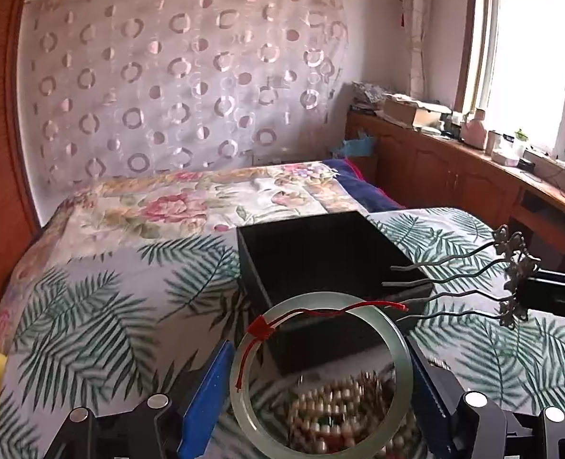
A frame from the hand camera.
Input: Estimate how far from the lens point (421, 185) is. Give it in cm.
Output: Depth: 156.6 cm.
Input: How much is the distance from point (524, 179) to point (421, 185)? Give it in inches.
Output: 25.6 in
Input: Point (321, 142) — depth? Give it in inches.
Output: It's about 86.8 in away.
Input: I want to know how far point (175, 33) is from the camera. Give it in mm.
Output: It's about 1509 mm away.
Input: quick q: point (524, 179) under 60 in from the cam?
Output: yes
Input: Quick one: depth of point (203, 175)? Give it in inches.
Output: Looks like 52.9 in.
